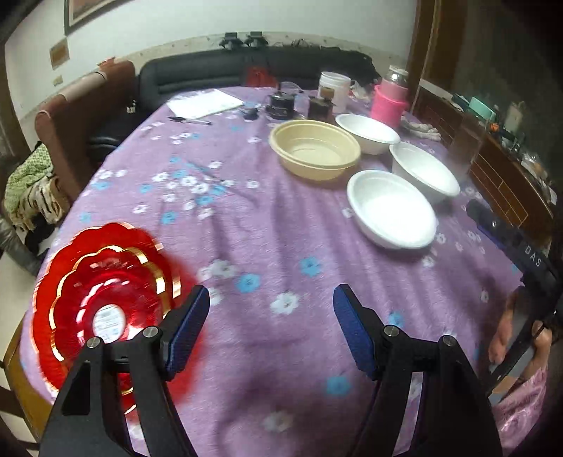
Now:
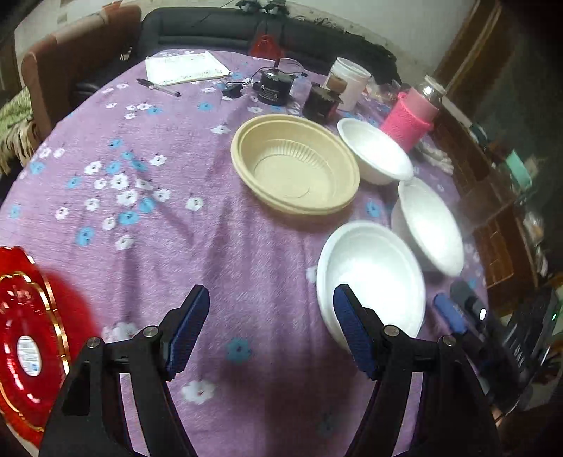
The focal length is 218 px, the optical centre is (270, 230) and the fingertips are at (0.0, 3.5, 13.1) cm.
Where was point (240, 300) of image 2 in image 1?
[302, 233]
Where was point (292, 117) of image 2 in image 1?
[303, 121]
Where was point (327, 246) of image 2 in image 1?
[350, 184]
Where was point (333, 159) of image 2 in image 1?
[339, 142]
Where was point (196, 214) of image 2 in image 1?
[256, 190]
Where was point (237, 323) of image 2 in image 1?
[304, 248]
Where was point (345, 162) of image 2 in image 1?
[347, 141]
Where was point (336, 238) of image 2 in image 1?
[353, 180]
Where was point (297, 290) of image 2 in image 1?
[339, 221]
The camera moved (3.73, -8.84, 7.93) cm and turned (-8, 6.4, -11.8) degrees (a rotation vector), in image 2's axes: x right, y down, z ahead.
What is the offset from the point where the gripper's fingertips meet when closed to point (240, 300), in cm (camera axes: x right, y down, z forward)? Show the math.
Match in image 1: (302, 233)
Lens distortion: small
With the camera's turn undone = (302, 233) rotated by (8, -6.4, 11.8) degrees = (280, 207)
Parallax in y = 207 − 300 = -93 px
Pixels from centre = 207 − 230 = -23 px
Depth = (focal length × move down − pixels from centre × move ahead) / parallax = (218 × (-8.84) − (-23) × 7.93) / (-93) = (-1927.12 − (-182.39)) / (-93) = -1744.73 / (-93) = 18.8 cm
Right of the camera ≈ -2.7 cm
Down from the camera ≈ 6.3 cm
Offset = (right, down, depth) − fingertips = (-2.7, 6.3, 18.8) − (0.0, 3.5, 13.1) = (-2.7, 2.8, 5.7) cm
If I closed now, would that point be between the fingertips? no
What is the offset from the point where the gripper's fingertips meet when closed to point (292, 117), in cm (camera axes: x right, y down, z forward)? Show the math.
Match in image 1: (303, 121)
Lens distortion: too large to triangulate
Depth ≈ 25.0 cm
Right of the camera ≈ 2.7 cm
Down from the camera ≈ -14.4 cm
Offset = (right, down, depth) − fingertips = (2.7, -14.4, 25.0) − (0.0, 3.5, 13.1) = (2.7, -17.9, 11.9) cm
If I closed now, would that point be between the fingertips? no
